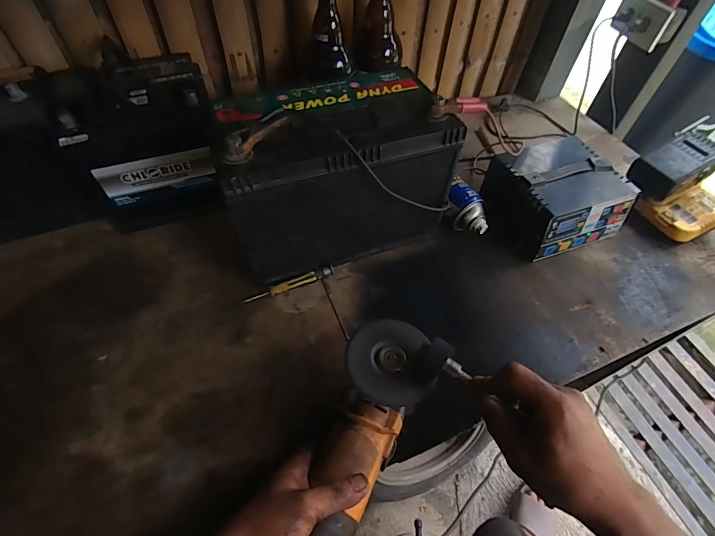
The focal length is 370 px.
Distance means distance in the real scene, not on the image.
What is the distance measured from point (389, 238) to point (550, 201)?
24.0 centimetres

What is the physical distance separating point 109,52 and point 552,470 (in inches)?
29.75

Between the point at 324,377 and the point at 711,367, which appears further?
the point at 711,367

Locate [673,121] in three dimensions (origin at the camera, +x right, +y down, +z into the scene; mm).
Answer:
(1066, -493, 1234)

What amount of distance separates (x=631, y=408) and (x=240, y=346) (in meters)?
1.364

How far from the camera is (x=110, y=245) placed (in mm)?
599

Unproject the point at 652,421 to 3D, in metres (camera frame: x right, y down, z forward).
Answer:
(0.977, 0.510, 1.211)

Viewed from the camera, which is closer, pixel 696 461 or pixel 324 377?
pixel 324 377

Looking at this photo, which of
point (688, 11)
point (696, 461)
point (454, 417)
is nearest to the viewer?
point (454, 417)

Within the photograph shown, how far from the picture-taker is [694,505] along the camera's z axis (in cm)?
109.6

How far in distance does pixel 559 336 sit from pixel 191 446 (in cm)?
48.9

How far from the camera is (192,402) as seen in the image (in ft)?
1.454

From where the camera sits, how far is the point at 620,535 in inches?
10.31

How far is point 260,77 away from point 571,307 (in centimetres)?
65.5

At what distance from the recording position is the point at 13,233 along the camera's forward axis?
0.576 meters

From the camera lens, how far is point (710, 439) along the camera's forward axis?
3.858 feet

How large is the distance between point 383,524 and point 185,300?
1.080 meters

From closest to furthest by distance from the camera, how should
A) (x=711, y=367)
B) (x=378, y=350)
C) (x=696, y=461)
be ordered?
(x=378, y=350)
(x=696, y=461)
(x=711, y=367)

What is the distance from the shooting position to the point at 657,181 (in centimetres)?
59.2

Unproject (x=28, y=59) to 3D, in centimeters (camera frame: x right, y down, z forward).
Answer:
(-48.3, -30.7, 53.8)

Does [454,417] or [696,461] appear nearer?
[454,417]

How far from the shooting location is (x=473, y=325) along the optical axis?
52.1cm

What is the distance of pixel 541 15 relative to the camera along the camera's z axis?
803 millimetres
